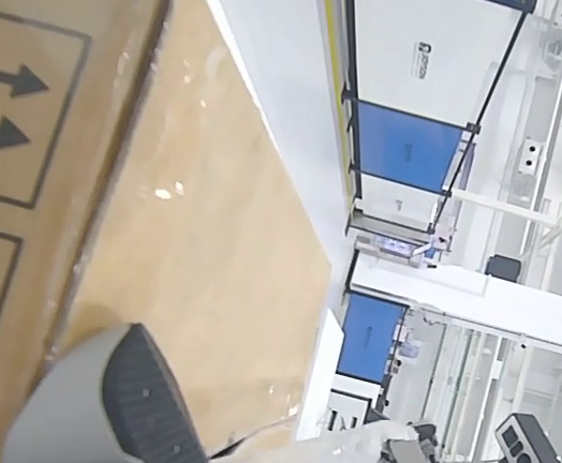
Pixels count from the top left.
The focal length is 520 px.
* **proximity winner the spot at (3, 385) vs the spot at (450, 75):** the spot at (3, 385)
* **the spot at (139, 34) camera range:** 10.5 cm
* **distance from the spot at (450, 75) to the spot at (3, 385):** 394.7 cm
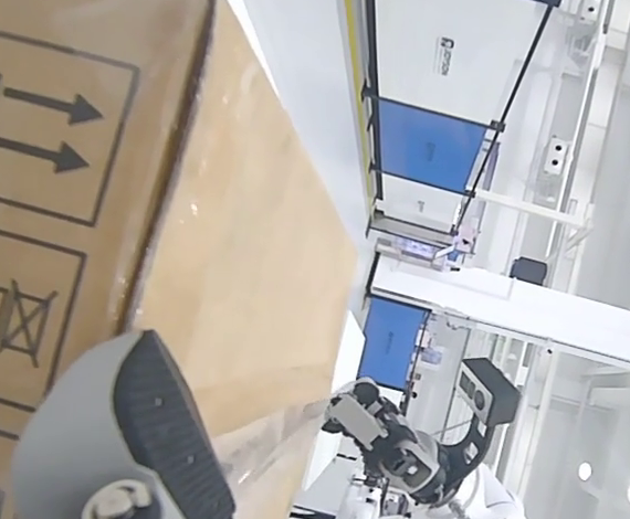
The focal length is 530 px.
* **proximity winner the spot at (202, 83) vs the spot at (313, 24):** the spot at (202, 83)
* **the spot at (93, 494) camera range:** 7.4 cm
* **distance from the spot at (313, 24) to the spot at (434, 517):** 278.7 cm
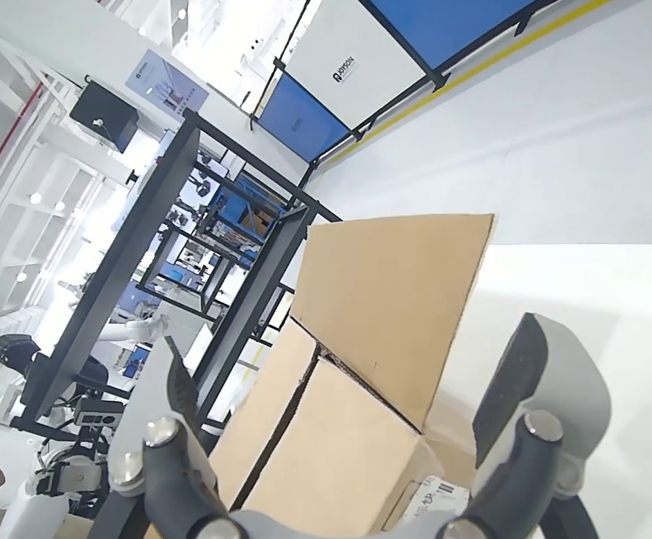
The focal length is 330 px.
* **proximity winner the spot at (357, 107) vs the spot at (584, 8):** the spot at (584, 8)
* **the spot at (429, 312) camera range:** 18.0 cm
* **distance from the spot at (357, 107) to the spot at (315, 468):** 349.5 cm
